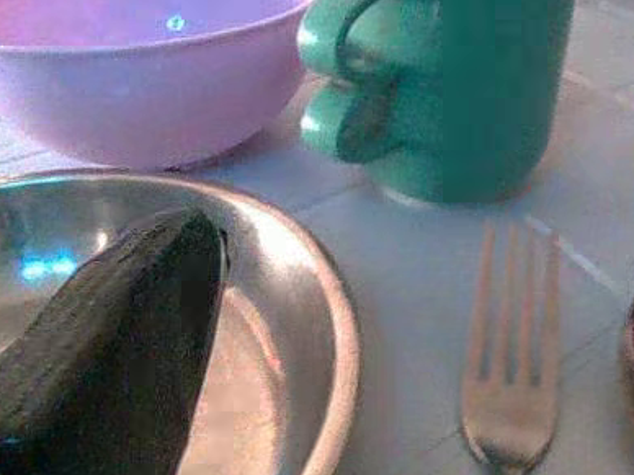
> Depth check: is point [629, 72] in front of point [255, 417] from the camera's point of view? (yes/no)
no
> How far does point [255, 417] sit from point [198, 98]? Tell me briefly.
Looks like 111 mm.
> What's the z-distance of point [536, 157] from the camera? Answer in a sentence.
I'd estimate 219 mm.
> Which would the camera see as farther away: point [80, 2] or point [420, 93]? Answer in a sentence.
Point [80, 2] is the farther one.
> Okay, point [321, 461] versus point [198, 98]: which one's closer to the camera? Tell me briefly.
Going with point [321, 461].
> How much is the distance from point [321, 461] to point [80, 2]? Tell me briefly.
249 mm or so.
> How distant is point [420, 93] from point [536, 157]? Tell me briefly.
~51 mm
